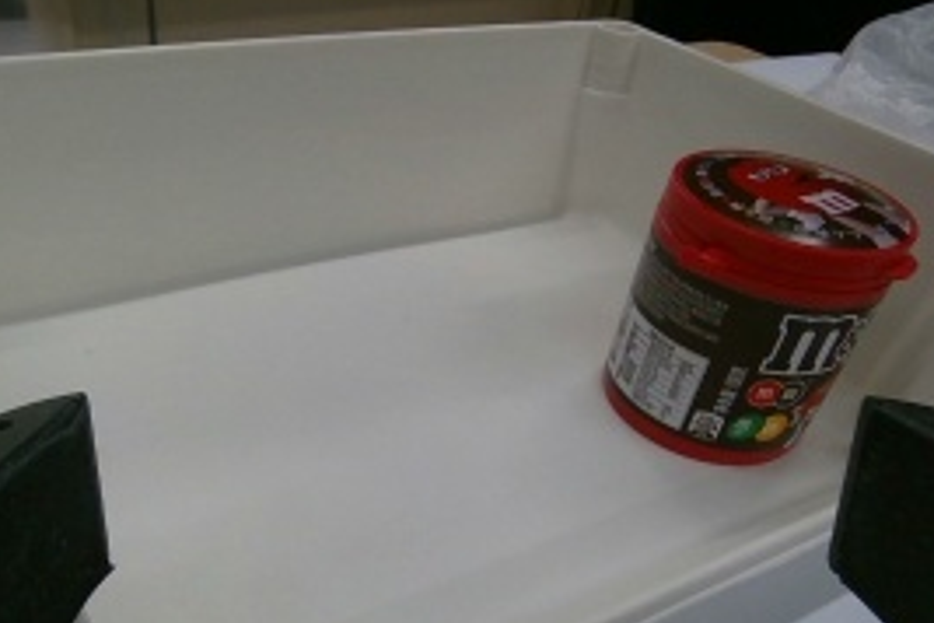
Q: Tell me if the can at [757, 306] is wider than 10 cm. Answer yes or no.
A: No.
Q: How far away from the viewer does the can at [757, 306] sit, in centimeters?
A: 19.6 cm.
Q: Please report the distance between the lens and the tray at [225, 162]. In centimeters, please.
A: 26.8 cm.
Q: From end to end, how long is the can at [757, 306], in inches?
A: 3.5 in.
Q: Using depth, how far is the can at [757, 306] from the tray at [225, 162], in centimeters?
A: 18.0 cm.
